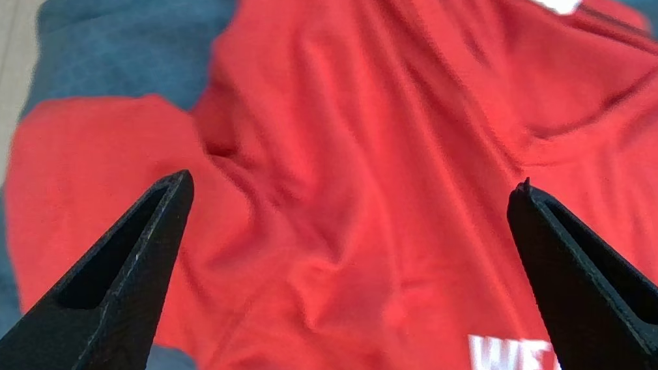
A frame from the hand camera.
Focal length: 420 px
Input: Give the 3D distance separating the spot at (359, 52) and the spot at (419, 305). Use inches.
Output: 4.8 in
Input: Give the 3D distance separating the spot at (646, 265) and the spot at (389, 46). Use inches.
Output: 7.5 in
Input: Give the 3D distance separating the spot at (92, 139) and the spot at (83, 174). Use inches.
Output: 0.6 in
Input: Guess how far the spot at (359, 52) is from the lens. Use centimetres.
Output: 19.4 cm
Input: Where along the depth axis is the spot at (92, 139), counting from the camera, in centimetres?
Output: 16.3 cm
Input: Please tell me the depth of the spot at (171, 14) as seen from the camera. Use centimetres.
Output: 18.8 cm
